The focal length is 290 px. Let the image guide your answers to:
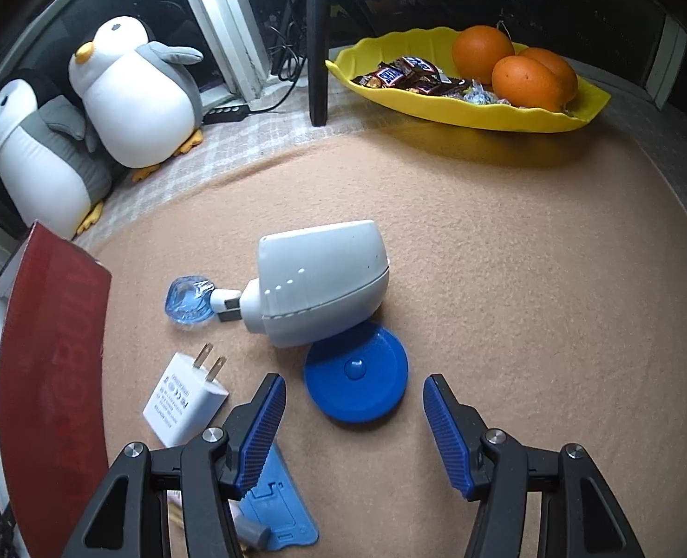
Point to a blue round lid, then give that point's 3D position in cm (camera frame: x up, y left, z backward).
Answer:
(357,378), at (-4.6, -0.6, -12.8)

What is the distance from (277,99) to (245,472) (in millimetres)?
350

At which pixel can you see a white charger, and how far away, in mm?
(185, 396), 126 mm

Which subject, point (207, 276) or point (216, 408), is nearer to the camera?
point (216, 408)

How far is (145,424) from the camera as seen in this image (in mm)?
144

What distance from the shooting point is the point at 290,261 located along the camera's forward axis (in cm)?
11.1

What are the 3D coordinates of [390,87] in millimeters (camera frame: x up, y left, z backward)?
(169, -39, -207)

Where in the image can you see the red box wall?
(46, 392)

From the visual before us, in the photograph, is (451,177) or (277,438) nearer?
(277,438)

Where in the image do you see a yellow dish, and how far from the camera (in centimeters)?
(473, 111), 15.5 centimeters

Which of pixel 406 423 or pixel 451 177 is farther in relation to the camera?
pixel 451 177

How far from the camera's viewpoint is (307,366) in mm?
134

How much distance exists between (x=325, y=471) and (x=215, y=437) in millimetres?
77

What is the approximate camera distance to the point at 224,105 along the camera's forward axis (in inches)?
11.96

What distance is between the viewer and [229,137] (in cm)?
26.6

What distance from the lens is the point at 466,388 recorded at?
0.13 m

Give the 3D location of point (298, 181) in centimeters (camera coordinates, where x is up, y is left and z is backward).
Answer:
(7.4, 3.4, -20.8)

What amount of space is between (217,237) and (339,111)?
167 millimetres

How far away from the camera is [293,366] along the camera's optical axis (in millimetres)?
148

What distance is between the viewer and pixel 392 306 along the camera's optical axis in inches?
6.05

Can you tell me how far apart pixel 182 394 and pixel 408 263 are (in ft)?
0.48
